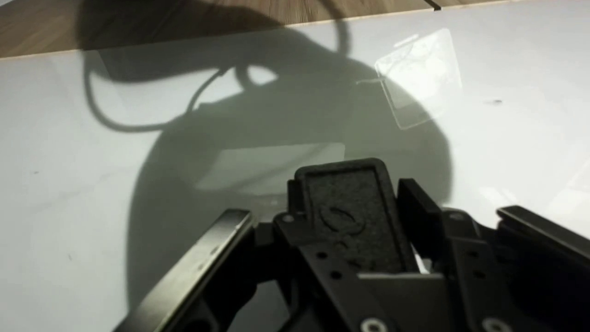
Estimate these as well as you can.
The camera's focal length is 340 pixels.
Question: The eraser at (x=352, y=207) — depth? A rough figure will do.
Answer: 16 cm

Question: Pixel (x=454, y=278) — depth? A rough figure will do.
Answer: 9 cm

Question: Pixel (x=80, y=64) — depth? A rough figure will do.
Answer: 47 cm

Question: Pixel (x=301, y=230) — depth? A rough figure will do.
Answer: 12 cm

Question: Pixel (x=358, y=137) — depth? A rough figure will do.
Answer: 30 cm

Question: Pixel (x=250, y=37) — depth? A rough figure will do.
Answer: 49 cm

